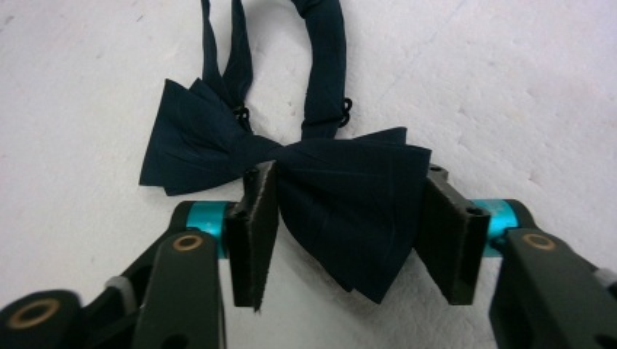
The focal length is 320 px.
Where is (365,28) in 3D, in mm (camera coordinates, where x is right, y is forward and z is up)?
(25, 137, 64)

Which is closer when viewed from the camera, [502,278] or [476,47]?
[502,278]

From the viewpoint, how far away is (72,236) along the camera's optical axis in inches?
6.03

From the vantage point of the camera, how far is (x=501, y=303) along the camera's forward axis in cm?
6.5

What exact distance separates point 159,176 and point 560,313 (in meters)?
0.127

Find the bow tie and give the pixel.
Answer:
(349,211)

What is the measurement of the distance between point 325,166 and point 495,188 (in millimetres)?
61

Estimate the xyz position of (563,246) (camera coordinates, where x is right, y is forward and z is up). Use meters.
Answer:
(0.051, 0.062, -0.014)

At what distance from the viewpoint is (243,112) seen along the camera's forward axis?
132 mm

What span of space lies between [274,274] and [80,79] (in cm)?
16.8

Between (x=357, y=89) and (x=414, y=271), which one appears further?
(x=357, y=89)

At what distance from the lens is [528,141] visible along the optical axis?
106 mm

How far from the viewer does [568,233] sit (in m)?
0.095

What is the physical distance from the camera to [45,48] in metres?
0.204

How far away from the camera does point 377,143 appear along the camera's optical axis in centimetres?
8.1

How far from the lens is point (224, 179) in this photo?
117 mm

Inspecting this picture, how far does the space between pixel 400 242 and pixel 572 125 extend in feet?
0.246

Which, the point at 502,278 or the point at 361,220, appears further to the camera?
the point at 361,220
